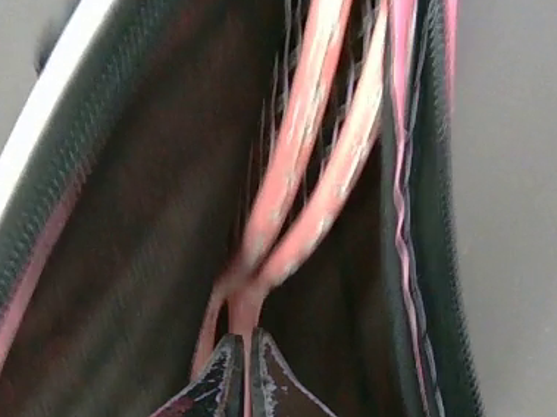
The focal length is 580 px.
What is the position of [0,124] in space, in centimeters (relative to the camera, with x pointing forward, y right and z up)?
(31.3, -15.1, 4.6)

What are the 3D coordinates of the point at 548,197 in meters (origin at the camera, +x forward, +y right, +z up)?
(0.262, 0.121, 0.005)

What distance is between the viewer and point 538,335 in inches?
9.66

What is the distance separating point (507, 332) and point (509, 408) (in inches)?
1.28

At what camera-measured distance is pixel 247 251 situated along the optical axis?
5.98 inches

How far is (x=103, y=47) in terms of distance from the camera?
0.296 feet

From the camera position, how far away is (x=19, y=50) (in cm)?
32.5

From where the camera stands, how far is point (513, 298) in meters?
0.251

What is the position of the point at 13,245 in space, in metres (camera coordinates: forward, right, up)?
(0.088, -0.041, -0.006)

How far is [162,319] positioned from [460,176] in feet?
0.592

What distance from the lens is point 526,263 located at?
0.255 metres

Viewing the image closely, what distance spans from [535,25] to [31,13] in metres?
0.265

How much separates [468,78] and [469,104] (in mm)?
14

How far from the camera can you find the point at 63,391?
0.114 metres

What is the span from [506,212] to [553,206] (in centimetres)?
2.0

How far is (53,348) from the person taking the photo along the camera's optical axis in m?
0.110

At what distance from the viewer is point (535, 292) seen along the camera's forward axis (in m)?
0.251

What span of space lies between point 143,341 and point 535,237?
0.636 feet
